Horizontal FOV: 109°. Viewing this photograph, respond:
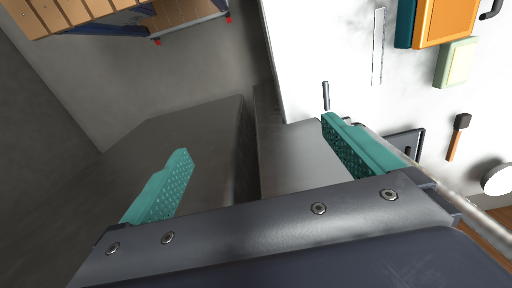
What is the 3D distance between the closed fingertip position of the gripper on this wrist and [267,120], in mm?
622

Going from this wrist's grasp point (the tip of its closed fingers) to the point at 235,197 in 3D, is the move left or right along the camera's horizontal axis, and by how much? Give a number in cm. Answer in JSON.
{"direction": "left", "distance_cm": 5.5}

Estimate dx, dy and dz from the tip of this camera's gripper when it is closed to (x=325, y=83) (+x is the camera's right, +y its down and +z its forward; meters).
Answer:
(0.228, -0.195, 0.449)

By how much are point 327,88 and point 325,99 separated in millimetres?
37

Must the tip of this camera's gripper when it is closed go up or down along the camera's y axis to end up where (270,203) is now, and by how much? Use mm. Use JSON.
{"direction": "down", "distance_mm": 22}

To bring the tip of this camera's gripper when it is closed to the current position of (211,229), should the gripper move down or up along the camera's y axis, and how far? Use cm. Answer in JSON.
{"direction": "down", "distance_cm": 3.0}

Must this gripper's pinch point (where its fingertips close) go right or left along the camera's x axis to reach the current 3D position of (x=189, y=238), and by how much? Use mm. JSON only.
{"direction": "left", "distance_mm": 19}

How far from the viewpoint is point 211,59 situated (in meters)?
1.34

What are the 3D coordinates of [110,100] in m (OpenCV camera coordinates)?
(-1.148, -0.343, 1.459)

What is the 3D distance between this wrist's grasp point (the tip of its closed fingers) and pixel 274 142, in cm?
44.9

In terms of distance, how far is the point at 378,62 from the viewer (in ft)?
1.94

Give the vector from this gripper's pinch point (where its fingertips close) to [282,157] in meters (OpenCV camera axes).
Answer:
(0.076, 0.040, 0.363)

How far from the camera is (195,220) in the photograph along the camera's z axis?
6.5cm

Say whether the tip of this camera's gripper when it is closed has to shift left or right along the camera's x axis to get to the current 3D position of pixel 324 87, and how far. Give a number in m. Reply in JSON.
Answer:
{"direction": "right", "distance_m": 0.228}

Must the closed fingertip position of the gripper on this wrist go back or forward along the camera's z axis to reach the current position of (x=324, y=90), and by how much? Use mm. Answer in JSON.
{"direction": "forward", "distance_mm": 462}

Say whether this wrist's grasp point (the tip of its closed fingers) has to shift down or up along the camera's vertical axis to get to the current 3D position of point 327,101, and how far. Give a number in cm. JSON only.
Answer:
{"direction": "up", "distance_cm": 14.3}

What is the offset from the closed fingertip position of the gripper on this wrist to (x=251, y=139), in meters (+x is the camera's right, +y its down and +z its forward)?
(-0.028, -0.028, 1.086)

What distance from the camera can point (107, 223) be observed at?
516 mm

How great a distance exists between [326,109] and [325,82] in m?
0.09
